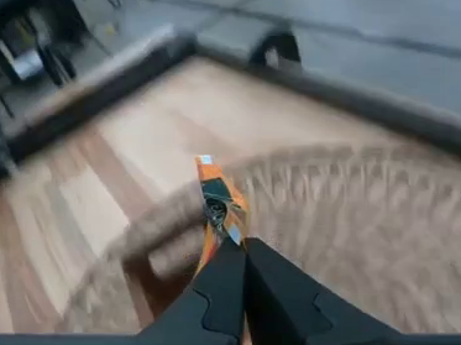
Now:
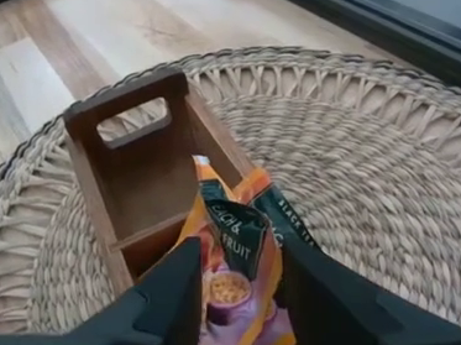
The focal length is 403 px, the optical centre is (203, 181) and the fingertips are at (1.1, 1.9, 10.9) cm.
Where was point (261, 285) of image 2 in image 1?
out of view
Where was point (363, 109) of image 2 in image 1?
[391, 201]
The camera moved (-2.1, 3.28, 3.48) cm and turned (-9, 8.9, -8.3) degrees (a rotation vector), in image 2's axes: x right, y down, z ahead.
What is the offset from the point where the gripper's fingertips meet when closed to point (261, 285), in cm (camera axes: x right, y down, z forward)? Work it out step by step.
In image 1: out of view, so can't triangulate
Estimated depth ≈ 12.1 cm
Right of the camera = (x − centre x) × depth / focal length = (261 − 203) × 12.1 / 403 = 1.7 cm
Down from the camera = (y − centre y) × depth / focal length = (285 − 181) × 12.1 / 403 = 3.1 cm
Offset = (right, down, depth) − fingertips = (1.7, 3.1, 12.1) − (1.1, 1.9, 10.9) = (0.6, 1.2, 1.2) cm
Would closing now pinch that exact spot? maybe
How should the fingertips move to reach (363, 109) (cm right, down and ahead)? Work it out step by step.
In image 1: (391, 201)
Lens distortion: small
With the camera's turn undone = (391, 201) rotated by (9, -8.9, 8.3) degrees = (319, 159)
Parallax in y = 159 − 109 = 50 px
Pixels from centre = 159 − 181 = -22 px
Depth = (focal length × move down − pixels from centre × move ahead) / parallax = (403 × 3.28 − (-22) × 3.48) / 50 = (1321.84 − (-76.56)) / 50 = 1398.4 / 50 = 28.0 cm
Right of the camera = (x − centre x) × depth / focal length = (363 − 203) × 28.0 / 403 = 11.1 cm
Down from the camera = (y − centre y) × depth / focal length = (109 − 181) × 28.0 / 403 = -5.0 cm
Offset = (right, down, depth) − fingertips = (11.1, -5.0, 28.0) − (1.1, 1.9, 10.9) = (10.0, -6.9, 17.1) cm
Would closing now pinch that exact spot? no
